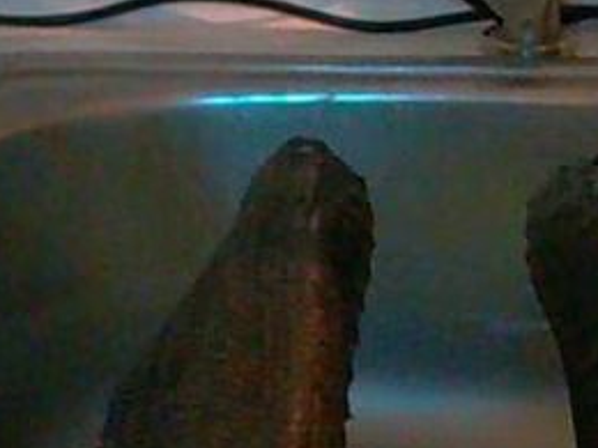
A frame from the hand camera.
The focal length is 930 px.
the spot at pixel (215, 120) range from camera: 0.406 m
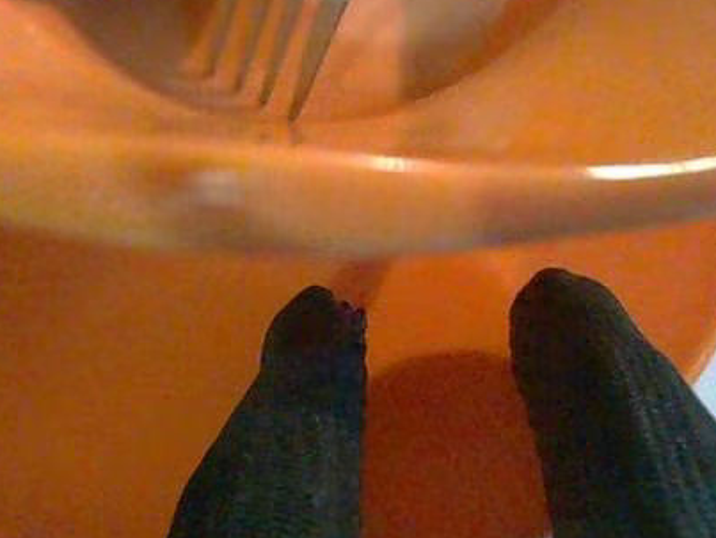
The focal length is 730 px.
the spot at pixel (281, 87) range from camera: 0.124 m
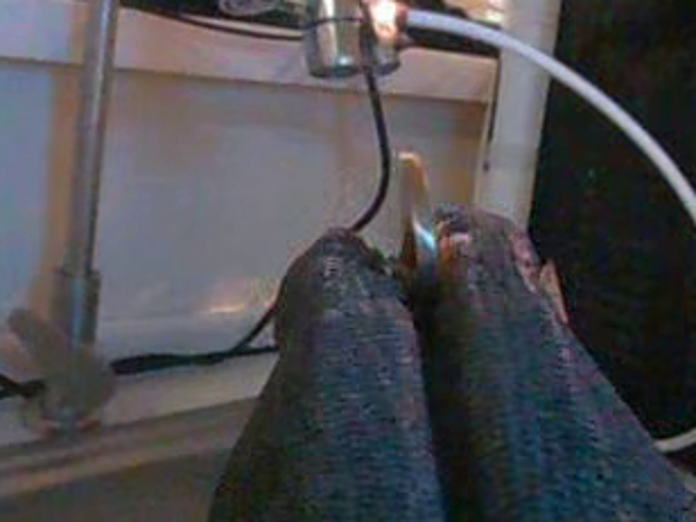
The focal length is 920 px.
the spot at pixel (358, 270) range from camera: 0.086 m
